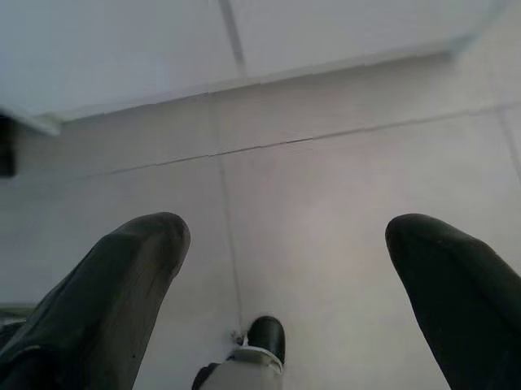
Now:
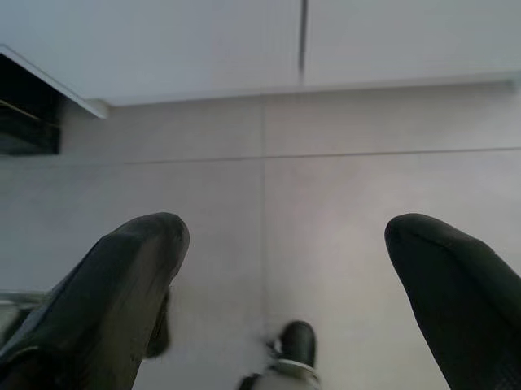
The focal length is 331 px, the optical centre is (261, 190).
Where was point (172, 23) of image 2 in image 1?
[91, 28]
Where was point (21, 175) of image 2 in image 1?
out of view
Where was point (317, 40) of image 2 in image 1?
[244, 30]
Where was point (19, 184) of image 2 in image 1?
out of view
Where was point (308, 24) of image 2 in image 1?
[231, 15]
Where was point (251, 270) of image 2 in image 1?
[218, 268]
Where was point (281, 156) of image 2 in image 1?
[236, 151]
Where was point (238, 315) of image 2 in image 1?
[211, 314]
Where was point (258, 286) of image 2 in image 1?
[227, 283]
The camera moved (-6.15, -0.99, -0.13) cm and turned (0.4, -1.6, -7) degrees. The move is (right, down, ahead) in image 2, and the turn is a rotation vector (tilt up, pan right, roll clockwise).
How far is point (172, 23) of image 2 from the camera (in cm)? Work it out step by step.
Match in image 1: (91, 28)
Lens distortion: small
With the camera's turn undone = (91, 28) rotated by (-0.4, 1.6, 7) degrees = (123, 14)
Shift in x = 123 - 172 = -49 px
Pixels from centre = 123 - 261 = -138 px
Depth = (focal length * move right - pixels from centre * move ahead) / shift = (331 * (-6.15) - (-138) * (-0.13)) / (-49) = (-2035.65 - 17.94) / (-49) = -2053.59 / (-49) = 41.9 cm
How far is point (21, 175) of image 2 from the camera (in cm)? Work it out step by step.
Match in image 1: out of view, so can't triangulate
Depth by eye ≈ 80.9 cm
